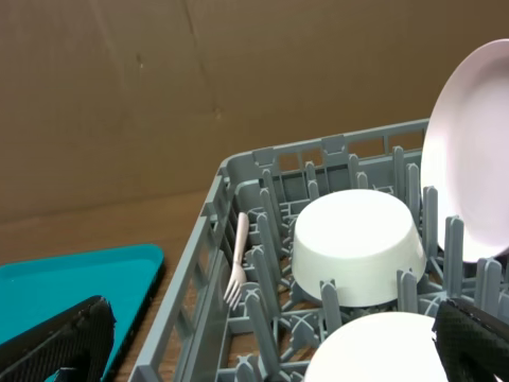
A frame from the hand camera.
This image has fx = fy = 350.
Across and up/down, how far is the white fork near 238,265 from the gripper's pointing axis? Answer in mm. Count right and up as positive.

-40, -156

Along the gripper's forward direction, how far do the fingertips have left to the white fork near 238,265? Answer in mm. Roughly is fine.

230

